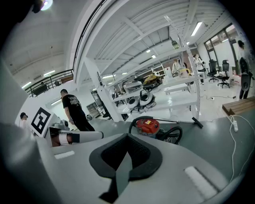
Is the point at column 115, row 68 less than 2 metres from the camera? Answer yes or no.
yes
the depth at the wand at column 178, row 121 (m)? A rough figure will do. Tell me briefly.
Roughly 0.7 metres.
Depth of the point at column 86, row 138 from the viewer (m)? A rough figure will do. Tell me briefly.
Its depth is about 0.1 metres.
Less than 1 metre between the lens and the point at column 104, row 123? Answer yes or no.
no
